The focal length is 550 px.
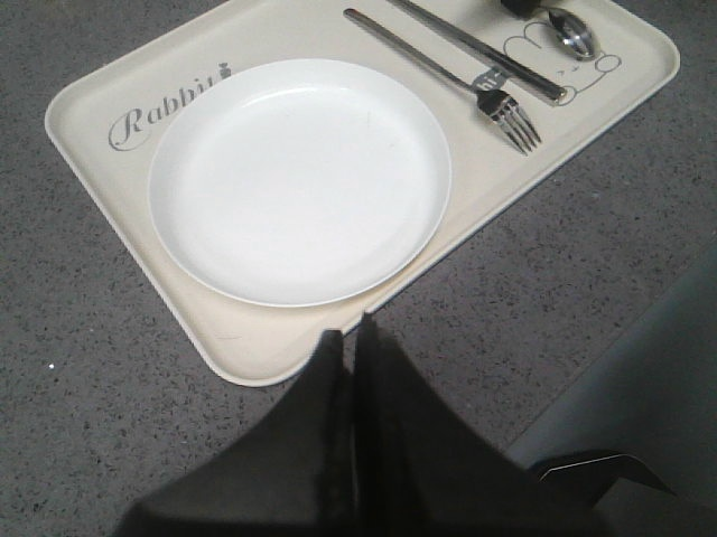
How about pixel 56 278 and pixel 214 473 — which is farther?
pixel 56 278

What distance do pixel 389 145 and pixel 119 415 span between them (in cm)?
22.4

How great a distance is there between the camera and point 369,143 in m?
0.364

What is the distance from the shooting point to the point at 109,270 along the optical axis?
330mm

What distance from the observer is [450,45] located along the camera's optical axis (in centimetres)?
41.1

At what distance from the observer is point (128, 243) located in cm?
32.5

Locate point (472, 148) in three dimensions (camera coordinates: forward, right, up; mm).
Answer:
(363, 75, 63)

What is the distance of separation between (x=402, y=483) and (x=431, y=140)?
0.299 metres

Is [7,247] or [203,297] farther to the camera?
[7,247]

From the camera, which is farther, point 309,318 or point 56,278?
point 56,278

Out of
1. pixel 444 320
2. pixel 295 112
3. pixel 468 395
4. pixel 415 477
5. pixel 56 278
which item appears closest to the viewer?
pixel 415 477

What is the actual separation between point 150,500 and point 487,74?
0.384 m

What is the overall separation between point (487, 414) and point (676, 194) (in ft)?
0.608

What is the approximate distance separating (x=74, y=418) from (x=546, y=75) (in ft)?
1.201

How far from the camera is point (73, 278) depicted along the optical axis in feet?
1.079

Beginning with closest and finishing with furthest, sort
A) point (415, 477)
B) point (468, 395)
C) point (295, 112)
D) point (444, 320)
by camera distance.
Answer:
point (415, 477) < point (468, 395) < point (444, 320) < point (295, 112)

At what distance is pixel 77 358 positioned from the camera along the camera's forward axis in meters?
0.304

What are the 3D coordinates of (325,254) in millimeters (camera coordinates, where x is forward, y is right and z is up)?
(325, -20, -6)

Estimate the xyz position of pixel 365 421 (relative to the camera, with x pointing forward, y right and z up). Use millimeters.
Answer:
(102, 1, -33)

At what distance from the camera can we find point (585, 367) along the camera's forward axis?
29.1 cm

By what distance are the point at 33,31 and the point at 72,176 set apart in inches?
6.26

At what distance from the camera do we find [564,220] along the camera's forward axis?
335mm

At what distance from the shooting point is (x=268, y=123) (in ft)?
1.234
